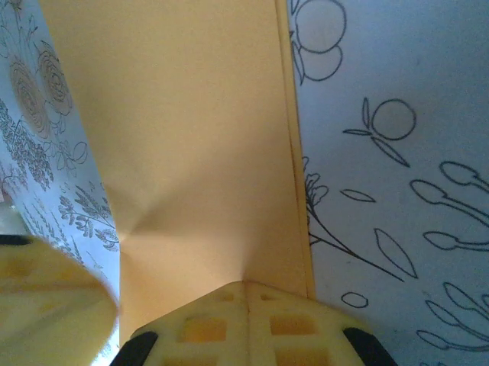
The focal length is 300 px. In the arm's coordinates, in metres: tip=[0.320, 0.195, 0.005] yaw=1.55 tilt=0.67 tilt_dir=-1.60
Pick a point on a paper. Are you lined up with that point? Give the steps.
Paper: pixel (180, 89)
Where the gripper would land if it went straight down: (250, 296)
Gap right in the picture ≈ -0.021 m
Gap up in the picture ≈ 0.061 m
Picture right, in the arm's axes = (cos(yaw), sin(yaw)) = (cos(1.55), sin(1.55)) = (0.021, 1.000)
Picture up, in the arm's axes = (-sin(yaw), cos(yaw)) = (-1.000, 0.021)
Move = gap right × picture right + gap up × picture up = -0.021 × (0.021, 1.000) + 0.061 × (-1.000, 0.021) = (-0.061, -0.020) m
Goal = tip + move = (0.320, 0.195) + (-0.061, -0.020) = (0.259, 0.175) m
Length of the move = √((-0.061)² + (-0.020)²) = 0.064 m
Lined up (within 0.02 m)? 0.064 ≥ 0.02, so no
